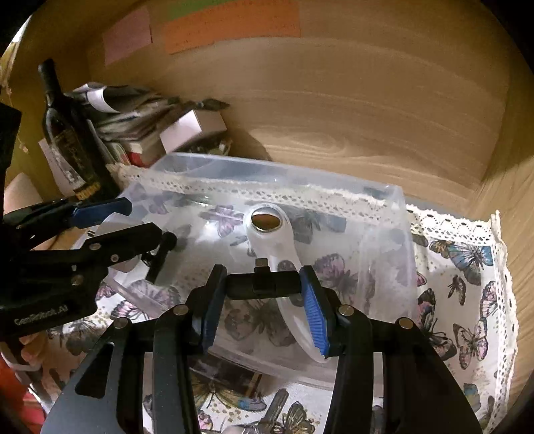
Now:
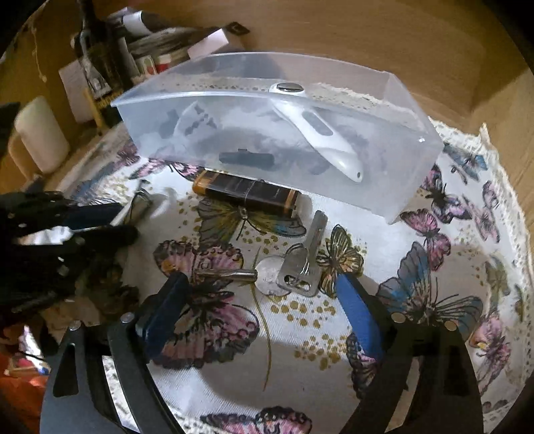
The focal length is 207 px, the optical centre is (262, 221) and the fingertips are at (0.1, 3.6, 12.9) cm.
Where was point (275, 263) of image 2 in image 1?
[237, 430]
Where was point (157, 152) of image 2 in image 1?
[132, 287]
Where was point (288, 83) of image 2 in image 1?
[265, 209]
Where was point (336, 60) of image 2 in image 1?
[327, 173]
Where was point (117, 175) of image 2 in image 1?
[100, 308]
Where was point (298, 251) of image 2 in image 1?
[257, 423]
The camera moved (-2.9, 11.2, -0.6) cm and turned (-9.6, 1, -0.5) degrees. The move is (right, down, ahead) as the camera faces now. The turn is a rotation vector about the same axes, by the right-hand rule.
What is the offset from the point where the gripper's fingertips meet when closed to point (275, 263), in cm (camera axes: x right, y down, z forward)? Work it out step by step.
Match in image 1: (237, 430)
Lens distortion: too large to triangulate
Depth by eye ≈ 12.2 cm
Right of the camera = (x - centre x) · depth / focal length = (275 - 262) · 12.2 / 207 = 0.8 cm
Down from the camera = (y - centre y) · depth / focal length = (263 - 221) · 12.2 / 207 = 2.5 cm
Offset = (right, down, depth) - fingertips = (0.8, 2.5, 12.2) - (0.1, 3.6, 12.9) = (0.7, -1.1, -0.7) cm
If I closed now, would that point be between the fingertips? maybe
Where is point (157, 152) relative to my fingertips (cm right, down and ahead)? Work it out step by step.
Match in image 1: (132, 287)
Lens distortion: too large to triangulate
Depth by eye ≈ 17.6 cm
Right of the camera ≈ -10.3 cm
Down from the camera ≈ -6.8 cm
Offset = (right, down, depth) - fingertips = (-10.3, -6.8, 17.6) - (0.1, 3.6, 12.9) = (-10.4, -10.4, 4.7) cm
If I closed now, would that point be between the fingertips? no
